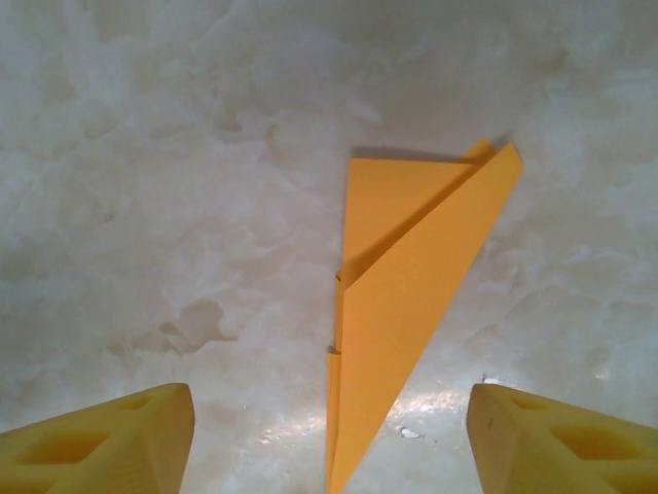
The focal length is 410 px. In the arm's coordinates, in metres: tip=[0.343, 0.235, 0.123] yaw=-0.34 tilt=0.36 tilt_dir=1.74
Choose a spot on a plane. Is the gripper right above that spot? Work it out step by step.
Plane: pixel (400, 310)
Spot straight below the gripper: (368, 298)
Offset right in the picture ~ 0.015 m
Offset up in the picture ~ -0.006 m
Picture right, in the arm's axes = (cos(yaw), sin(yaw)) = (cos(-0.34), sin(-0.34)) = (0.943, -0.333)
Picture up, in the arm's axes = (-sin(yaw), cos(yaw)) = (0.333, 0.943)
Move = offset right * picture right + offset up * picture up = 0.015 * (0.943, -0.333) + (-0.006) * (0.333, 0.943) = (0.012, -0.011) m
New position = tip + move = (0.343, 0.235) + (0.012, -0.011) = (0.355, 0.224) m
Distance to move = sqrt(0.012**2 + (-0.011)**2) = 0.016 m
Lined up (within 0.02 m)? 0.016 < 0.02, so yes
